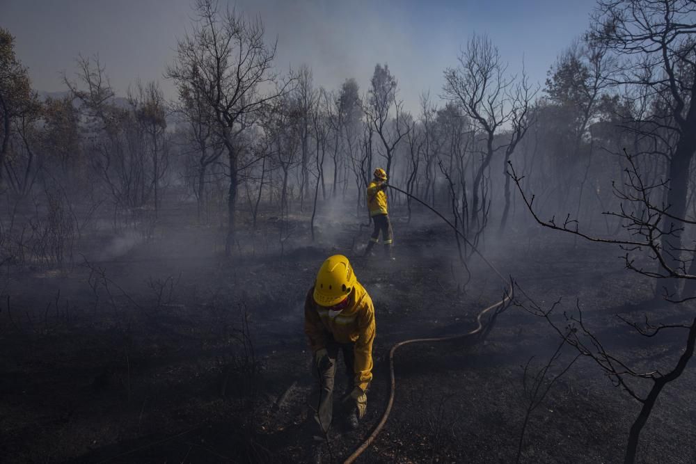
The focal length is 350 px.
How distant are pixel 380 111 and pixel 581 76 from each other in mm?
8759

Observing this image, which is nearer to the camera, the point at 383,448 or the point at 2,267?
the point at 383,448

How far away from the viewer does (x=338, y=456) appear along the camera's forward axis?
3.20 meters

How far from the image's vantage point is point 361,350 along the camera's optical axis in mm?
3324

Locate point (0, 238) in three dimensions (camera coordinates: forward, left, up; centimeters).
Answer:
(898, 888, -16)

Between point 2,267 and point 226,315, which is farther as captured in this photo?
point 2,267

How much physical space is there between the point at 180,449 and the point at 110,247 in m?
8.52

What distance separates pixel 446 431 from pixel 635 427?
198 centimetres

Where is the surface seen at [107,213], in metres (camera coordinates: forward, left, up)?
(14.85, 10.15, 0.79)

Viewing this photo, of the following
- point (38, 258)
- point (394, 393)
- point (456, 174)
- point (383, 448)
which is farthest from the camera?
point (456, 174)

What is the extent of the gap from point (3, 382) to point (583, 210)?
24929 millimetres

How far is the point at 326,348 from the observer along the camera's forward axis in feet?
11.9

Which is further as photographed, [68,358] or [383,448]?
[68,358]

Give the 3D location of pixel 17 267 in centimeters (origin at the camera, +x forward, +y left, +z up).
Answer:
(773, 726, -78)

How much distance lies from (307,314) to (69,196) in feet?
62.1

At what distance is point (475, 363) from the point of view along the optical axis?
4.65m

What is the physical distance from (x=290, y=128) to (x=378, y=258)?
10.2 meters

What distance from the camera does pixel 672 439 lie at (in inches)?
137

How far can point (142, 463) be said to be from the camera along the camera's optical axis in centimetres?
306

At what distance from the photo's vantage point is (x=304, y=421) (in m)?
3.59

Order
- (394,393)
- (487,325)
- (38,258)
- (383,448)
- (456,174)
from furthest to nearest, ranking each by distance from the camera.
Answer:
(456,174), (38,258), (487,325), (394,393), (383,448)

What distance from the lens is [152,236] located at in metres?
10.8

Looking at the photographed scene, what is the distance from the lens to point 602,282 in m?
7.87
